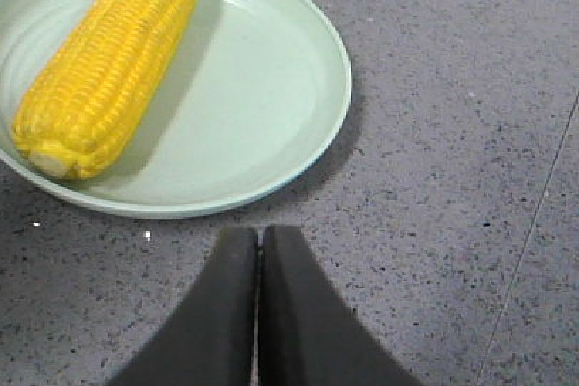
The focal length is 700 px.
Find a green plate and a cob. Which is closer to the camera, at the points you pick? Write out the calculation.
Green plate: pixel (249, 107), depth ~ 36.8 cm
Cob: pixel (81, 111), depth ~ 30.4 cm
Depths: 30.4 < 36.8
Closer: cob
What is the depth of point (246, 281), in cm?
9.5
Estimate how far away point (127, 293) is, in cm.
29.5
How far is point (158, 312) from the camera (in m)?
0.291
